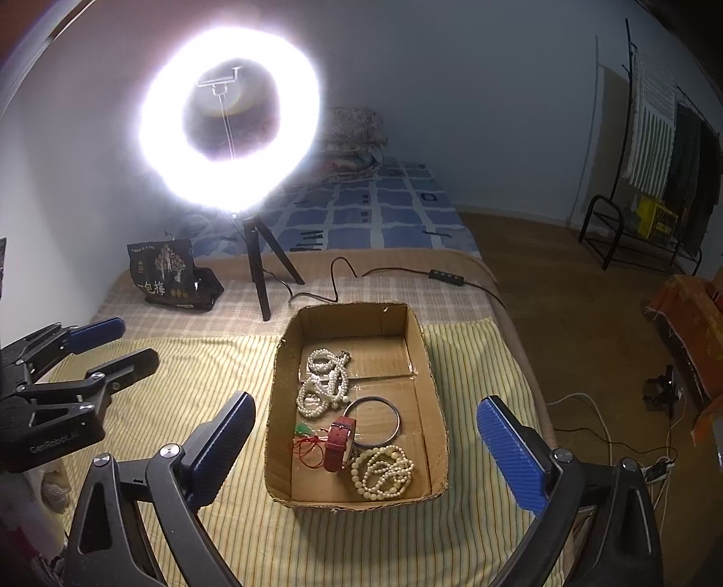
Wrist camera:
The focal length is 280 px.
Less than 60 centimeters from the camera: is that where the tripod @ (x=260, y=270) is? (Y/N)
Y
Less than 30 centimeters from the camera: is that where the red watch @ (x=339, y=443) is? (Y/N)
Y
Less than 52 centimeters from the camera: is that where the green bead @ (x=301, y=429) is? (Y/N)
Y
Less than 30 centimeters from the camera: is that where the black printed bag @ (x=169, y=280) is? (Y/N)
N
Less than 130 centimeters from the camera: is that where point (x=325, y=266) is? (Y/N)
Y
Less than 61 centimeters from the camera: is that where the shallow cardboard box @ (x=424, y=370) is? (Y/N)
Y
